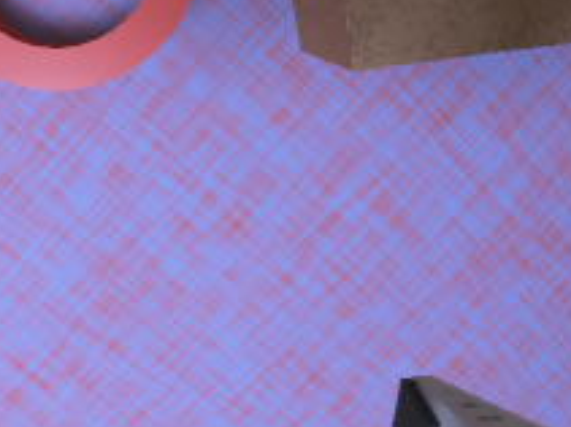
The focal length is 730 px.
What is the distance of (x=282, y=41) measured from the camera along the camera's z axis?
0.958 feet

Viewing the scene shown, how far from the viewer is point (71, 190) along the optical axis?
29.7cm

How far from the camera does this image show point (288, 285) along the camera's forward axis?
323 millimetres

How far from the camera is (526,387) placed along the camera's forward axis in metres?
0.359

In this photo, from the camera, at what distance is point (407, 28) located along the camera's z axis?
204 mm

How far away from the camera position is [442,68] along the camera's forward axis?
0.305 metres

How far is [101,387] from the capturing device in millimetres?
325
